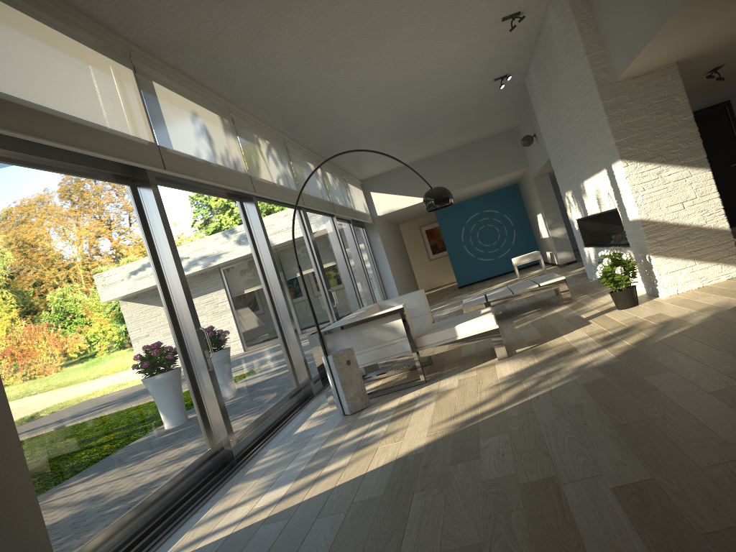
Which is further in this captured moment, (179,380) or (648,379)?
(179,380)

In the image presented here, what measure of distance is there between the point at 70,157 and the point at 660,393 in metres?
3.46

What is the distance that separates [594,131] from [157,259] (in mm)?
4295

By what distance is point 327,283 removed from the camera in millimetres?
8176

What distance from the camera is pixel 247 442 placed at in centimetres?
467

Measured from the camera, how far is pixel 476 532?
2175 mm

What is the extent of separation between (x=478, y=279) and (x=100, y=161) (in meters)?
13.7

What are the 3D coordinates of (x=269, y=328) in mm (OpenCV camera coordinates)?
(-927, 572, 5976)

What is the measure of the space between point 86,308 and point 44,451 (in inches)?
34.6

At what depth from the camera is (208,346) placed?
462cm

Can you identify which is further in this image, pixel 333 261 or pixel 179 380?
pixel 333 261

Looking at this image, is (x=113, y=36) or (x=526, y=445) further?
(x=113, y=36)

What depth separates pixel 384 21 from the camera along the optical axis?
5.57 metres

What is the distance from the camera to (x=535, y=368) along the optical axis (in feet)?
14.6

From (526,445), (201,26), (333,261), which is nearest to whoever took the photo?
(526,445)

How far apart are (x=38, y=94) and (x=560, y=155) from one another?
6.75 metres

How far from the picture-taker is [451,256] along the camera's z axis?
55.7 ft

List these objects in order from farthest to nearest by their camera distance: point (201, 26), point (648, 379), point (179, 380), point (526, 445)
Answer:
point (201, 26), point (179, 380), point (648, 379), point (526, 445)

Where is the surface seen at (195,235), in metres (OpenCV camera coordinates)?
(-1.36, -0.26, 5.02)

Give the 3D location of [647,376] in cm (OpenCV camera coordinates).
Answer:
(149, 58, 339)

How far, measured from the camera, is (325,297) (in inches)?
316

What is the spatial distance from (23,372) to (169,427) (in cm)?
122

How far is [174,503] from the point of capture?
3689 mm
